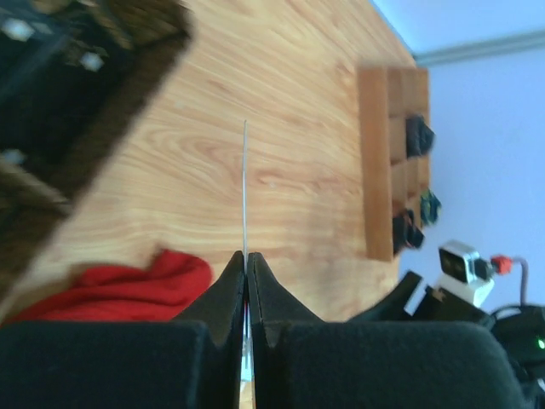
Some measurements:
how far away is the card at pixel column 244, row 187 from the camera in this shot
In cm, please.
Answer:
About 41 cm
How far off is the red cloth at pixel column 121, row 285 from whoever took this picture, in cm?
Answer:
About 27 cm
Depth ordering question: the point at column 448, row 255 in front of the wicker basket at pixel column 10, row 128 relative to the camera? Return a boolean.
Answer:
False
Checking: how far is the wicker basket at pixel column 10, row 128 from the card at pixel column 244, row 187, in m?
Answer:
About 0.24 m
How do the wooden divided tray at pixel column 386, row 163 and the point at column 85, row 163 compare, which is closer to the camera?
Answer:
The point at column 85, row 163
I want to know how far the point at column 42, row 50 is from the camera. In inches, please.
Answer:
About 9 in
